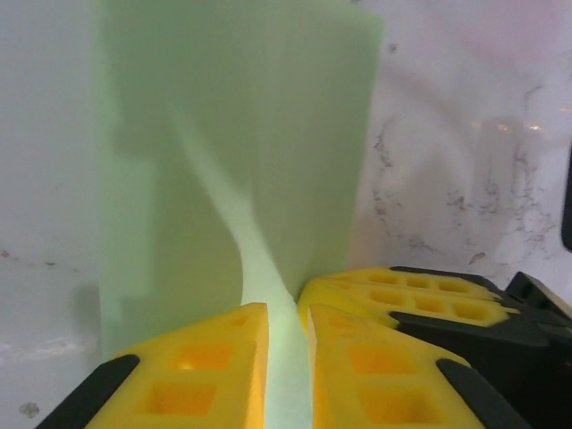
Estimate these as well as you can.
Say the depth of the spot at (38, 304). 0.086 m.
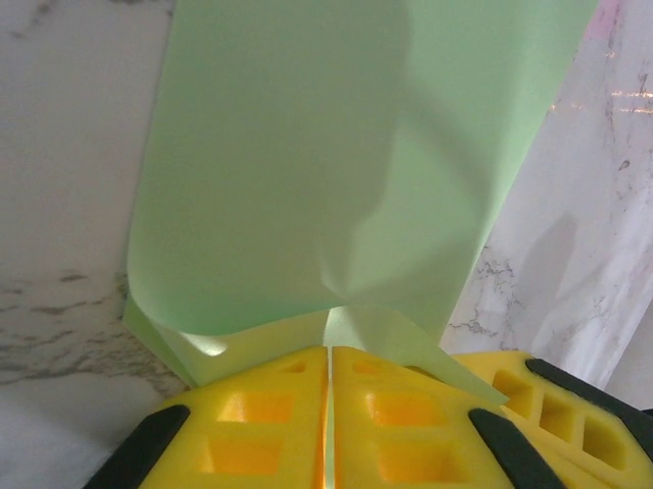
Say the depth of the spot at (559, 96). 0.121 m.
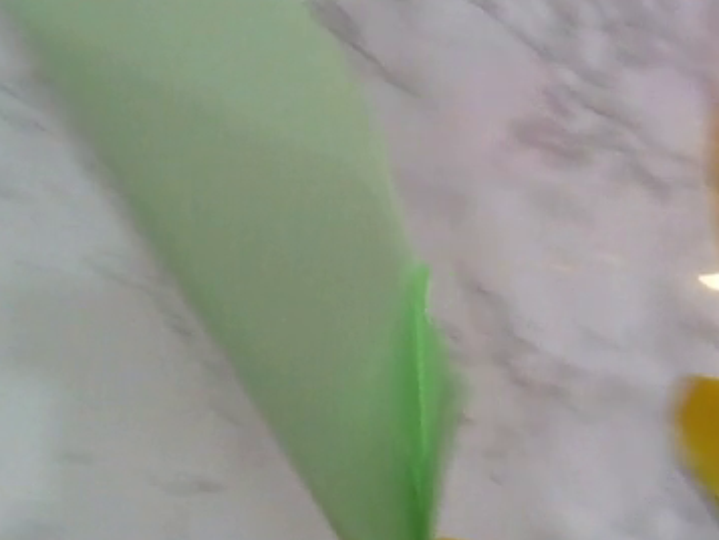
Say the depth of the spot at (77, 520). 0.208 m.
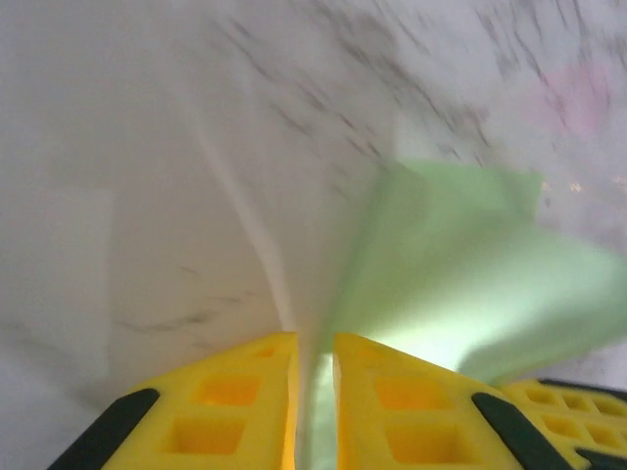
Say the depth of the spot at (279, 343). 0.082 m.
